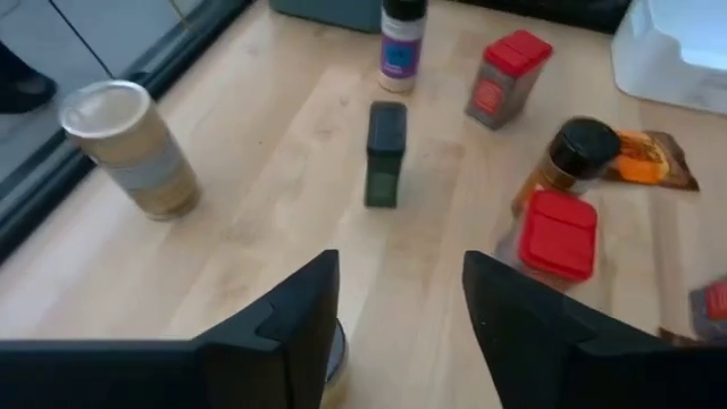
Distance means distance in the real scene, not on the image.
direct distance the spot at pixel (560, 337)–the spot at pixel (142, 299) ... 0.323 m
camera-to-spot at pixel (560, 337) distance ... 0.061 m
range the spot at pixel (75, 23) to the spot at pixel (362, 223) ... 2.334 m
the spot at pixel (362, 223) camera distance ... 0.341 m
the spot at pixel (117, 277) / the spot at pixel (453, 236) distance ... 0.291 m
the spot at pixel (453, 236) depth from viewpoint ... 0.336 m
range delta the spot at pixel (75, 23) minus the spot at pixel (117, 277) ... 1.559 m
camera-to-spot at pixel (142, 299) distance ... 0.297 m
